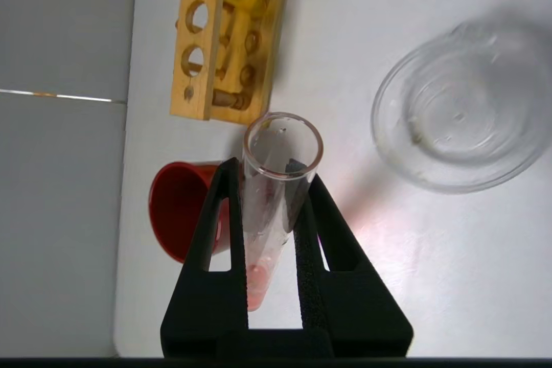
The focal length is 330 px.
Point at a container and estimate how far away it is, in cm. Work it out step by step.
Location: (462, 109)
Edge pixels: (435, 36), (511, 177)
Apparent size = √((511 - 435)² + (177 - 36)²) = 160 px
Physical size ≈ 10.4 cm
Distance = focal length × physical size / apparent size = 330 × 10.4 / 160 = 21.4 cm
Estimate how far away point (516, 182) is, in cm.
20.2
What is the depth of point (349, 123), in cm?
26.3
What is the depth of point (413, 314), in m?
0.248
